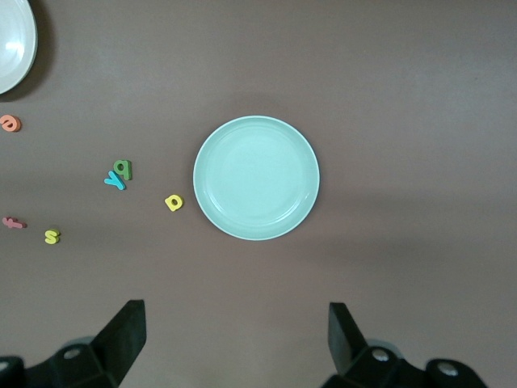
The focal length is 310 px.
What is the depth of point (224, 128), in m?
0.477
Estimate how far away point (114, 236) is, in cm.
54.2
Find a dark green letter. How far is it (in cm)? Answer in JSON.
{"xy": [123, 169], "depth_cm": 51.0}
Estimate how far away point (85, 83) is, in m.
0.487
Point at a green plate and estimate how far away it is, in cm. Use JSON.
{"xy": [256, 178], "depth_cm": 51.2}
